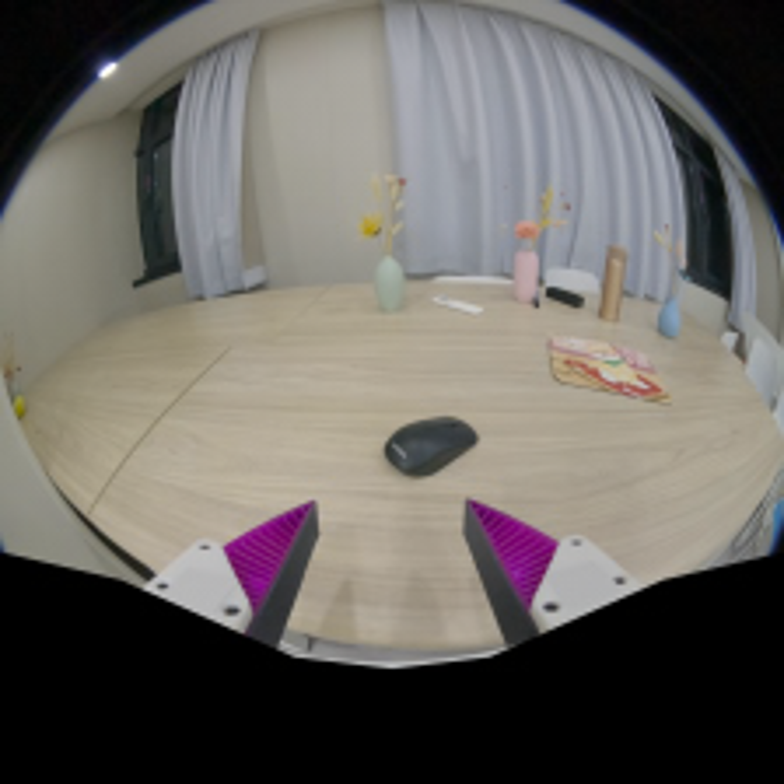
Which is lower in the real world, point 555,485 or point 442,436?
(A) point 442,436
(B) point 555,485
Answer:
B
